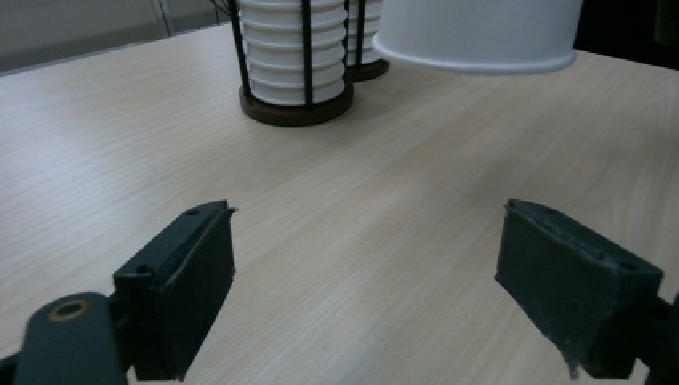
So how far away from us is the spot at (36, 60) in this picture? That's 1.345 m.
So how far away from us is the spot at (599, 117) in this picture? That's 0.311 m.
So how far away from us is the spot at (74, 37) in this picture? That's 1.400 m.
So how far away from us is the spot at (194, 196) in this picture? That's 0.228 m.
